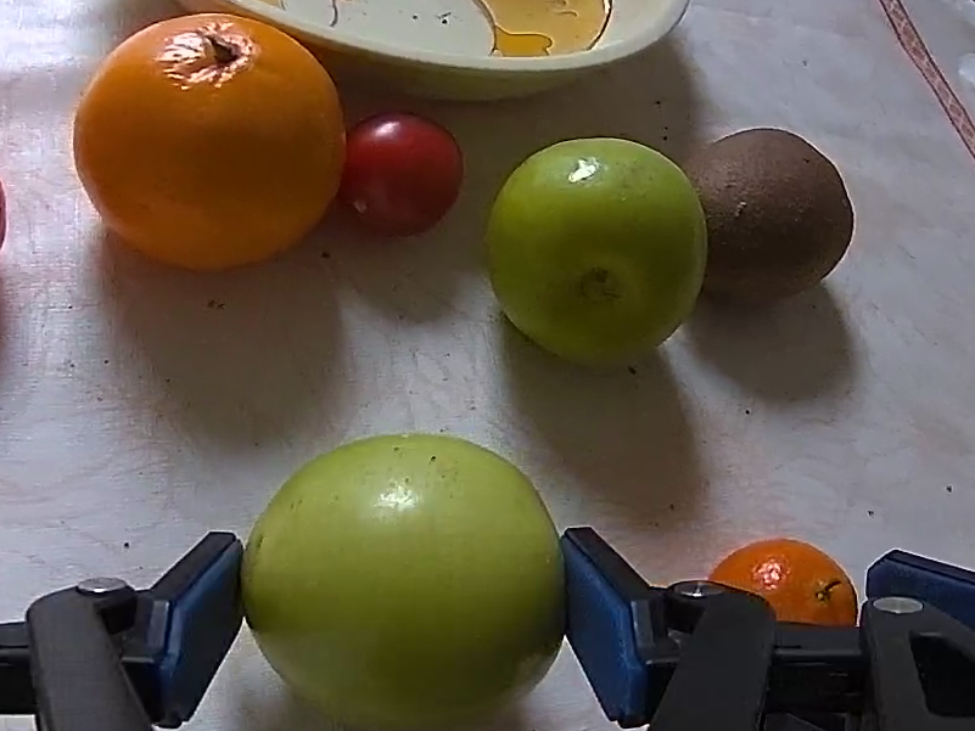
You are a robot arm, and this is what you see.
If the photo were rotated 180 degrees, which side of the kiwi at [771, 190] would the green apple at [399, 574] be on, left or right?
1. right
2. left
1.
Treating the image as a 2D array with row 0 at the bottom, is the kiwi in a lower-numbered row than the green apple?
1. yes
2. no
2.
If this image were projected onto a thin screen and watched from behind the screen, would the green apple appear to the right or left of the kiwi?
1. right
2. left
1.
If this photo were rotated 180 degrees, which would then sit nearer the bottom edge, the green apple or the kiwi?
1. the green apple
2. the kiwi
2.
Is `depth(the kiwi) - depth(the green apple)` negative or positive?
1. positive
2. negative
1.
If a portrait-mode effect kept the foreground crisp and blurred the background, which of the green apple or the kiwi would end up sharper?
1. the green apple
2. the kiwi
1.
